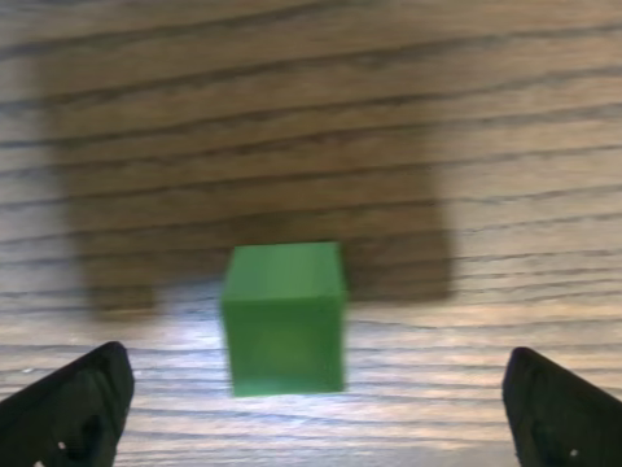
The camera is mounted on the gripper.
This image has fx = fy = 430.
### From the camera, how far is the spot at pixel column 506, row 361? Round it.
Looks like 13 cm.

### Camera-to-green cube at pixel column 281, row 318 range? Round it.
Maybe 9 cm.

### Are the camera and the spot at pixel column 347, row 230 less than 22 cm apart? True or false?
True

